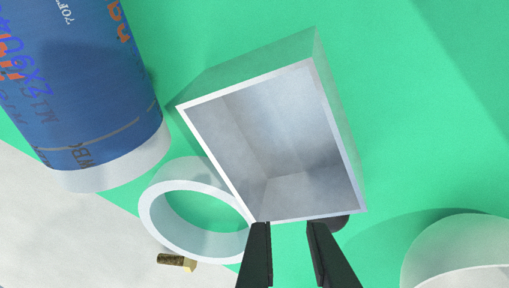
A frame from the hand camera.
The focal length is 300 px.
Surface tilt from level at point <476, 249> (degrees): 84
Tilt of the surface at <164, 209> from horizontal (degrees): 90
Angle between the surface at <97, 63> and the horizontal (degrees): 62
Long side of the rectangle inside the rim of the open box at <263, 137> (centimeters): 8
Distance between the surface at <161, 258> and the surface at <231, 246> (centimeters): 9
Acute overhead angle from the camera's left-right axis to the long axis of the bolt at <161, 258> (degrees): 7
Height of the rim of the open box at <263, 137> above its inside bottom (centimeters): 4
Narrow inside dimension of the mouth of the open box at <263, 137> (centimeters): 6
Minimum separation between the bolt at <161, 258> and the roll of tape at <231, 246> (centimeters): 3
